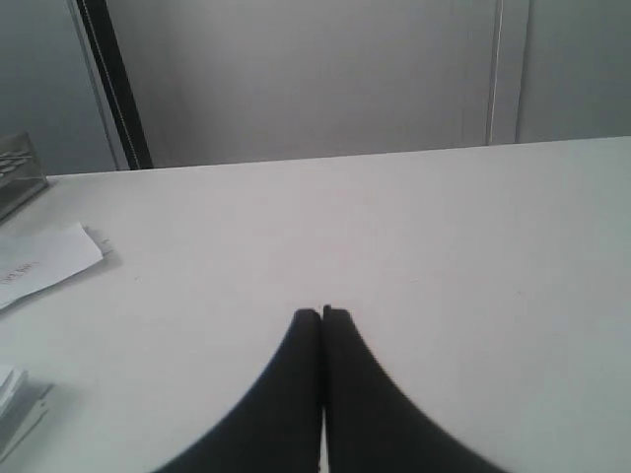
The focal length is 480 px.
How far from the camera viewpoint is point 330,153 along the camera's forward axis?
1037mm

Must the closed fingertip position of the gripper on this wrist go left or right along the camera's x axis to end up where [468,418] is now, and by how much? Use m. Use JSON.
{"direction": "right", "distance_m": 0.098}

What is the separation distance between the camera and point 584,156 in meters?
0.69

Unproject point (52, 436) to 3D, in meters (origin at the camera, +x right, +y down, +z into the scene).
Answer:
(-0.179, 0.152, 0.337)

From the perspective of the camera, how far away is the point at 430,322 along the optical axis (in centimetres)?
40.2

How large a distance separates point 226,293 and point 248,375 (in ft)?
0.38

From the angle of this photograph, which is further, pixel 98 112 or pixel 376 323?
pixel 98 112

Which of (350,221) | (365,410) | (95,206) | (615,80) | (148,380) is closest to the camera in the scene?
(365,410)

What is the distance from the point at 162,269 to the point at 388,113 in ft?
2.02

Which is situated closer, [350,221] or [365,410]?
[365,410]

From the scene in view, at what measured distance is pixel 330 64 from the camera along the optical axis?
0.95 metres

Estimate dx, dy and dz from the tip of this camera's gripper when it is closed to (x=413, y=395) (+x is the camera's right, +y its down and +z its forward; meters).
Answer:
(0.067, 0.093, 0.217)

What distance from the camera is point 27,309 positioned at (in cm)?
47.9

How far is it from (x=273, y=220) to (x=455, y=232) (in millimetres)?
217

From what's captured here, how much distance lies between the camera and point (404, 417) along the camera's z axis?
2.86 inches

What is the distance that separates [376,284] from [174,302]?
194 millimetres

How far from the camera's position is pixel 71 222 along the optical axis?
0.66m

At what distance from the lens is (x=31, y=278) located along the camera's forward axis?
528 mm

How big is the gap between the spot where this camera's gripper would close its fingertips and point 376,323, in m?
0.30

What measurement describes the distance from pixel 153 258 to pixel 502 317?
0.37 meters

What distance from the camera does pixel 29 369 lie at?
1.316ft

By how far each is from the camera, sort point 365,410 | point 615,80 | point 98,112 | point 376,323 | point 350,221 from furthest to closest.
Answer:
point 98,112 > point 615,80 > point 350,221 > point 376,323 > point 365,410

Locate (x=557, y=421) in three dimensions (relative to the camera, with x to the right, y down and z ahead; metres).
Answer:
(0.153, 0.130, 0.308)

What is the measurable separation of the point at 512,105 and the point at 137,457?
0.88 meters

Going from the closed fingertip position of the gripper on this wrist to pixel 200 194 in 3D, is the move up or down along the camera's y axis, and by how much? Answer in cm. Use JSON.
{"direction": "up", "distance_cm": 6.1}

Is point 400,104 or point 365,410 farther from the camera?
point 400,104

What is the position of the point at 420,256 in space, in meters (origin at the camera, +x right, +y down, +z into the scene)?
(0.109, 0.043, 0.496)
